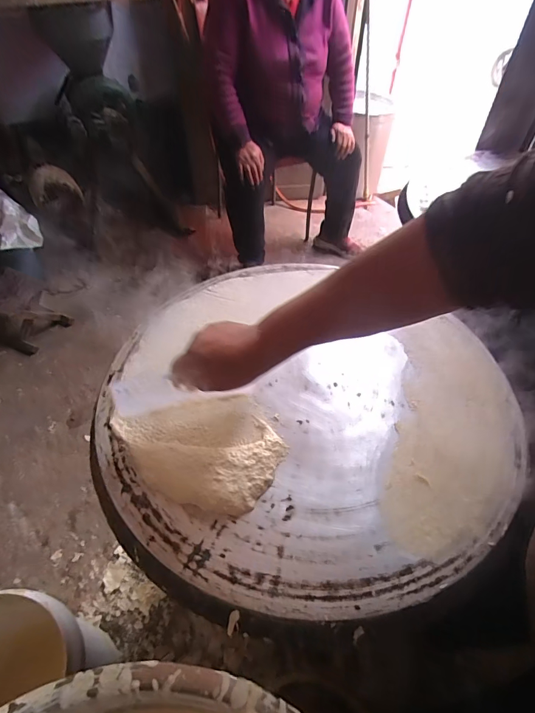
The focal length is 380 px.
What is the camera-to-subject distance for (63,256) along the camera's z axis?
6.508ft

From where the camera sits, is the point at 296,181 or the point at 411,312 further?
the point at 296,181

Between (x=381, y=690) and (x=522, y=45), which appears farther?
(x=522, y=45)

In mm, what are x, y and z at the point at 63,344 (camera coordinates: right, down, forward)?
(-847, -31, 1678)

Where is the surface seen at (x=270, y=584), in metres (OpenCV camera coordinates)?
(0.004, 0.255, 0.393)

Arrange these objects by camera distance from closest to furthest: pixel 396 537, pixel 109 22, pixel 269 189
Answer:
pixel 396 537
pixel 109 22
pixel 269 189

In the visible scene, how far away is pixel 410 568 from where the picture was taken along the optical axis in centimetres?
40.0

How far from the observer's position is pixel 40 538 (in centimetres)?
109.9

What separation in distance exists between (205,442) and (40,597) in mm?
524

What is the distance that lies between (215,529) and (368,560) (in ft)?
0.598

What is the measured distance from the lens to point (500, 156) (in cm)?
111.6

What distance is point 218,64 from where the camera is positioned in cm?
154.8

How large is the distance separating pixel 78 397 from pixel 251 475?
122.0 centimetres

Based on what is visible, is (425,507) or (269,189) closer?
(425,507)

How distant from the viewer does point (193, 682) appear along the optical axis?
35.9 centimetres

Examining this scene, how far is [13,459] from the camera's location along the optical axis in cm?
129.0

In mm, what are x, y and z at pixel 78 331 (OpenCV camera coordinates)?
(-807, -87, 1729)

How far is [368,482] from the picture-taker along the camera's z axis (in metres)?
0.466

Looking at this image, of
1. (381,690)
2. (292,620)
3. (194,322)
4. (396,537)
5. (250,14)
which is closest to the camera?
(292,620)

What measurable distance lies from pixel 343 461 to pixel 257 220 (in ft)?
5.127

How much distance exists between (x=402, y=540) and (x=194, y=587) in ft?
0.808

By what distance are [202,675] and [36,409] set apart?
133.1 centimetres

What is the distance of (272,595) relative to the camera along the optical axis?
38.6 cm
